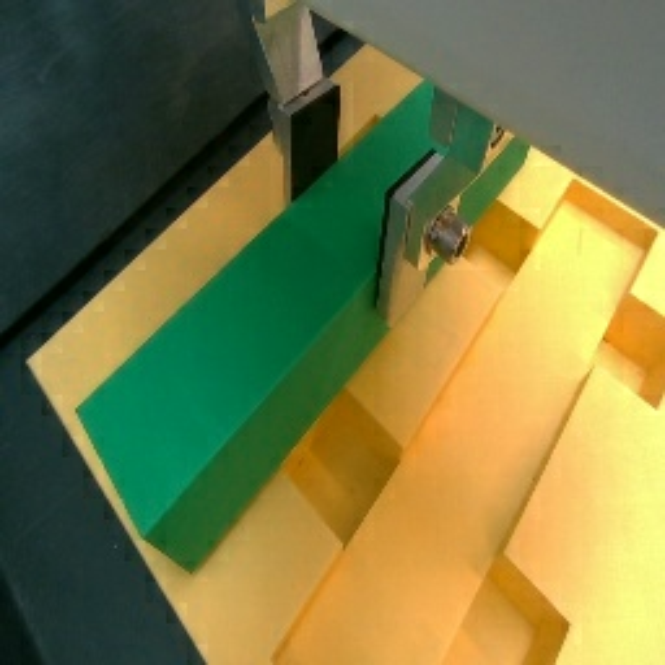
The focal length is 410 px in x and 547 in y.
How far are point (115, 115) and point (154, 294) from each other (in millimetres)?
131

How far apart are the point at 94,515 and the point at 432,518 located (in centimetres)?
15.6

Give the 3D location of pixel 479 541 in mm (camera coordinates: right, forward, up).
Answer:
(54, 141, -54)

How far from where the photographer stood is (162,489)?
9.7cm

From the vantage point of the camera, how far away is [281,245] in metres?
0.129

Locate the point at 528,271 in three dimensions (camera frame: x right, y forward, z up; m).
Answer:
(0.093, 0.185, 0.022)

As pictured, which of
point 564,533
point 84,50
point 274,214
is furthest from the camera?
point 84,50

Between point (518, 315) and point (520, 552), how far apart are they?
7.7 centimetres

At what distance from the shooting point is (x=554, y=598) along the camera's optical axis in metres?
0.125

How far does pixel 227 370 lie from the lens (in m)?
0.110

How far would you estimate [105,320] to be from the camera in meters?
0.172

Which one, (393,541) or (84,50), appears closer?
(393,541)

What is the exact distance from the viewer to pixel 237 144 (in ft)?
0.960

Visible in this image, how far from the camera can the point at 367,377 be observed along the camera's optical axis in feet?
0.516

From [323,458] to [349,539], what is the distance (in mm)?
27

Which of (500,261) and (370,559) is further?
(500,261)

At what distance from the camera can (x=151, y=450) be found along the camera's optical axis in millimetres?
101

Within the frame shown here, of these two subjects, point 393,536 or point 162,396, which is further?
point 393,536

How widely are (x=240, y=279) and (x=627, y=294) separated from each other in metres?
0.159

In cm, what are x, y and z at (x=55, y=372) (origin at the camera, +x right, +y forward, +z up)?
(-10.9, 16.3, -1.1)

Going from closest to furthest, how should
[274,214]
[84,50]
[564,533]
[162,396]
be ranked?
[162,396], [564,533], [274,214], [84,50]

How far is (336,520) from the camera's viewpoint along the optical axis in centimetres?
16.1

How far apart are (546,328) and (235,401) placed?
137 millimetres
